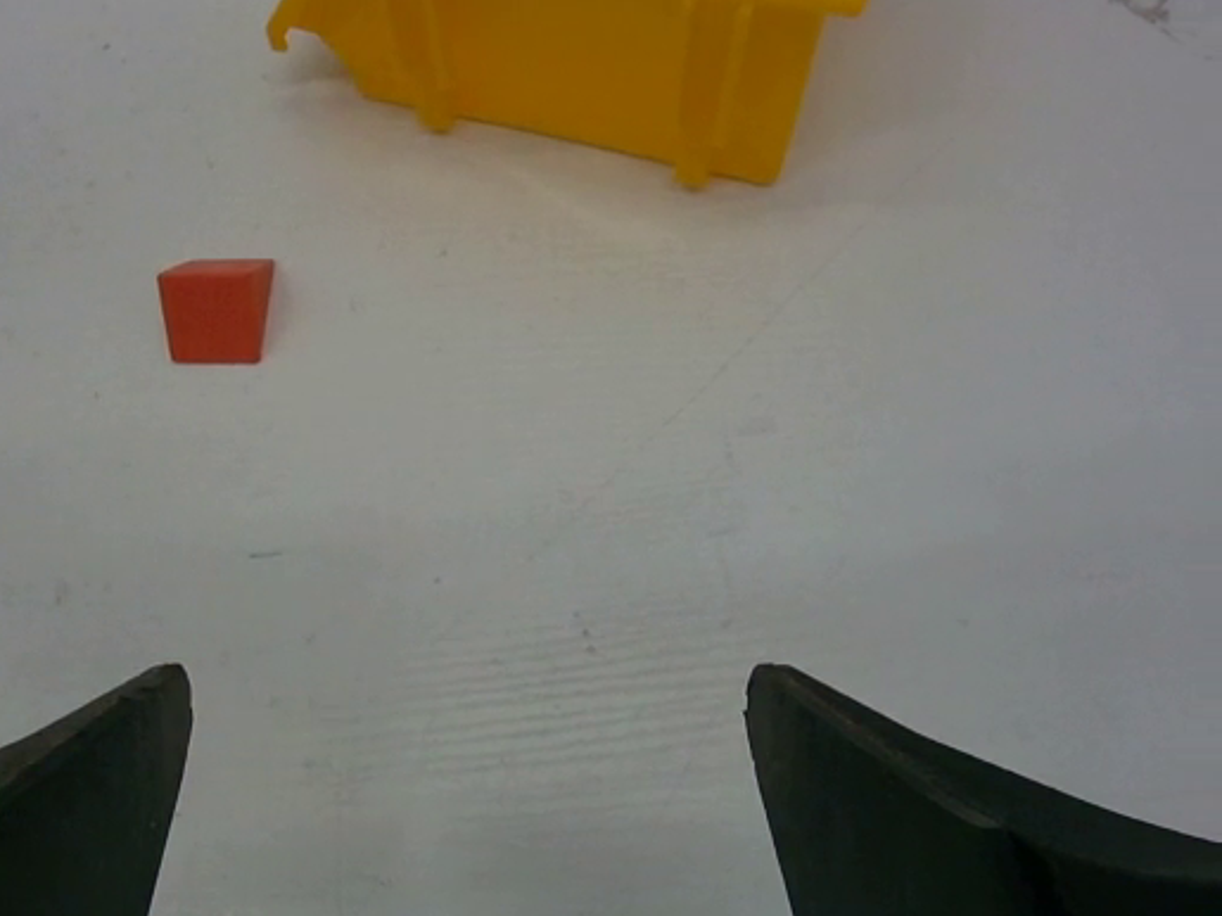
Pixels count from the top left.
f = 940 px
[request] Estimate how far from the lens the small red cube at (219, 307) is.
[reply] Close to 11.4 inches.
[request] Distance of the yellow plastic bin at (582, 46) from the lens?
[reply] 10.7 inches, roughly.
[request] What would you say the width of the small red cube at (219, 307) is?
[reply] About 1.3 inches, judging by the image.
